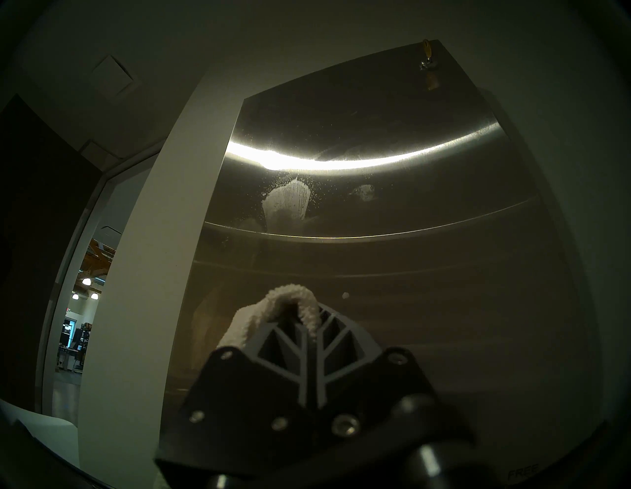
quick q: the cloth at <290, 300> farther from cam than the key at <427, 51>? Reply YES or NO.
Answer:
NO
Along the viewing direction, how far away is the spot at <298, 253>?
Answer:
Depth: 7.6 inches.
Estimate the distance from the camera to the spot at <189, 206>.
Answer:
Looks like 14.9 inches.
